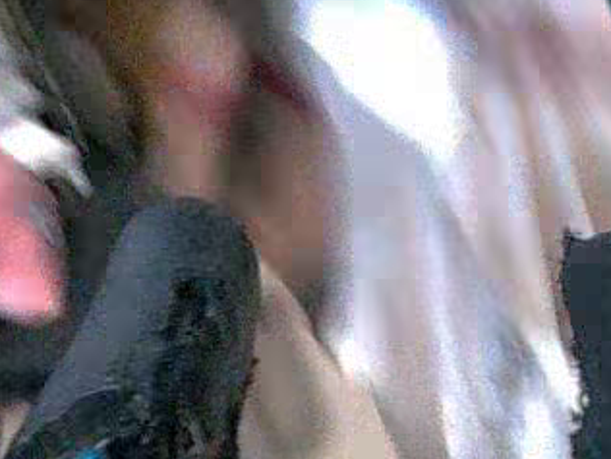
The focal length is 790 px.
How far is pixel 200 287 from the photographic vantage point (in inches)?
3.16

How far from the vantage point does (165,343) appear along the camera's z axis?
0.07 metres

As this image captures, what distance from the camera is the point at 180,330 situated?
0.241 feet

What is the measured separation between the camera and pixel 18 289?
3.107 feet
